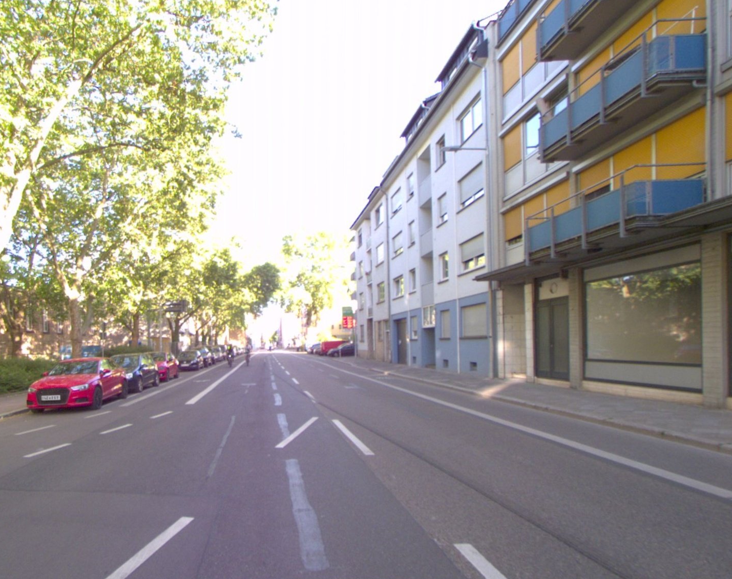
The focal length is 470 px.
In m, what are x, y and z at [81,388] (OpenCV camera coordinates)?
(-7.26, 2.48, 10.44)

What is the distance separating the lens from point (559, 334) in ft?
51.1

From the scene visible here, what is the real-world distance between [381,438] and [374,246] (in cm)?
3122

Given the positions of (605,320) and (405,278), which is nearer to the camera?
(605,320)

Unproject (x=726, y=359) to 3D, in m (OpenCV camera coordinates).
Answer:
(6.59, 1.45, 10.57)

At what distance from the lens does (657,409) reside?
11.4 meters

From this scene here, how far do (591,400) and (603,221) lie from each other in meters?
4.48

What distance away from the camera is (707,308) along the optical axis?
1097cm

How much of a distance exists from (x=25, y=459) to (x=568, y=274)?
14521 millimetres

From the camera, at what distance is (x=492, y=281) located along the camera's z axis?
18.1 m

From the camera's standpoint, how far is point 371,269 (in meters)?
41.6

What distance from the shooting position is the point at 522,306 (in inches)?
732

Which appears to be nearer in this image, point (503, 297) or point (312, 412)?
point (312, 412)

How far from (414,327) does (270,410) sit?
18.5 meters

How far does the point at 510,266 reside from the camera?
1848 centimetres

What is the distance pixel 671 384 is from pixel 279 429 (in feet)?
28.2

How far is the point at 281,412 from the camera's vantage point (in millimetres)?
11055

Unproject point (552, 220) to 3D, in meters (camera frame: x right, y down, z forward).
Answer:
(5.31, -1.93, 16.08)

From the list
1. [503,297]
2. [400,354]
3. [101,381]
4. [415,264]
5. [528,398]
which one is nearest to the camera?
[101,381]

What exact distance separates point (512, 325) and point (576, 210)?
196 inches

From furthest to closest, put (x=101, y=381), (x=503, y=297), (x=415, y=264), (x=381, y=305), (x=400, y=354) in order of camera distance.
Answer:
(x=381, y=305)
(x=400, y=354)
(x=415, y=264)
(x=503, y=297)
(x=101, y=381)

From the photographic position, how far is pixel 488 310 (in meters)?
19.6
